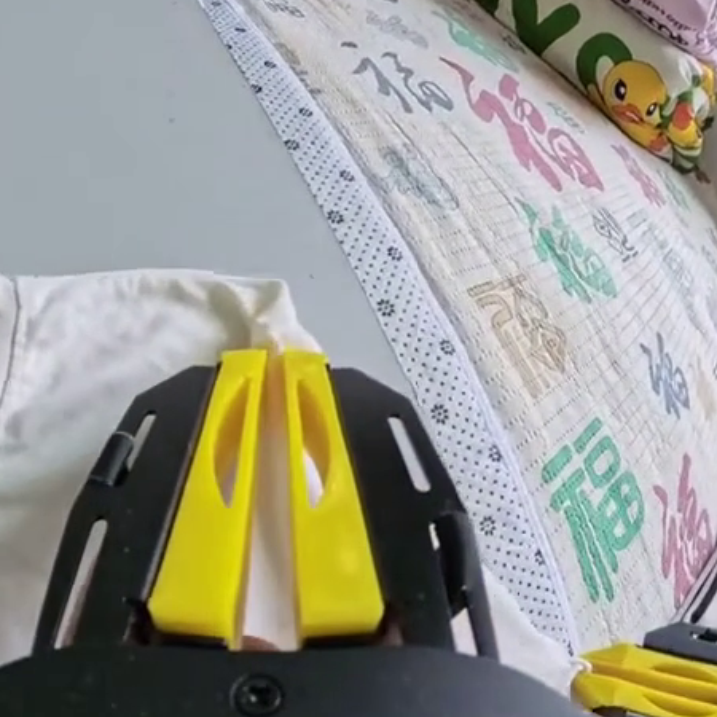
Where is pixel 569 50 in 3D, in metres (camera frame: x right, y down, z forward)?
(0.501, -0.662, 0.804)

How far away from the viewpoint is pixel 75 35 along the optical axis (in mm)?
273

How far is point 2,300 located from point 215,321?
0.105 m

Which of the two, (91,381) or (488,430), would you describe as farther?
(488,430)

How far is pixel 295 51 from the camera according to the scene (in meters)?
0.396

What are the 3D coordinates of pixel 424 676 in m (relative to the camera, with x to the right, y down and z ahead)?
(0.010, 0.041, 0.051)

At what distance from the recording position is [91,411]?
17.1cm

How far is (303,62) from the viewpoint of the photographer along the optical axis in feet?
1.278

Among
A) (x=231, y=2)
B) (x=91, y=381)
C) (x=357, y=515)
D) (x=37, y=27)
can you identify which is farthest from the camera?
(x=231, y=2)

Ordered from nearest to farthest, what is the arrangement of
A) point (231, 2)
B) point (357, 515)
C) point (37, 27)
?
point (357, 515), point (37, 27), point (231, 2)

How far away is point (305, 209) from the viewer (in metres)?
0.292

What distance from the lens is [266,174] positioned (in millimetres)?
291

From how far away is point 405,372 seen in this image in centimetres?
27.2

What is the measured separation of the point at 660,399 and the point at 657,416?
0.028m

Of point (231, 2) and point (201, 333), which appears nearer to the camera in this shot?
point (201, 333)

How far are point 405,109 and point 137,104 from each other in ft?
0.905

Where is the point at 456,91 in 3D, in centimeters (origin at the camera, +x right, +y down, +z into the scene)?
(13.8, -33.5, 51.0)

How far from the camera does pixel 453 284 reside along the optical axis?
333mm

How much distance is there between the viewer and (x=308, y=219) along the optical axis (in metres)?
0.290

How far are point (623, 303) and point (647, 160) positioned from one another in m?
0.677

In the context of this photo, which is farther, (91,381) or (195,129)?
(195,129)

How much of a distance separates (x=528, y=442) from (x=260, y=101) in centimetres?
33.4

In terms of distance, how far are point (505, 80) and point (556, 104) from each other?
0.138m
